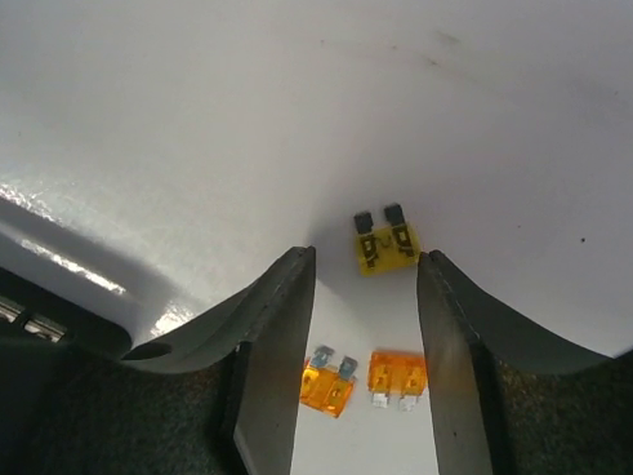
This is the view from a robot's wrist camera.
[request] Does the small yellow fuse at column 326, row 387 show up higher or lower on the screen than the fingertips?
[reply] The small yellow fuse at column 326, row 387 is lower in the image.
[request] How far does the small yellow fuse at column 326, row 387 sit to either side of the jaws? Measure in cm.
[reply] Just about 1.0 cm left.
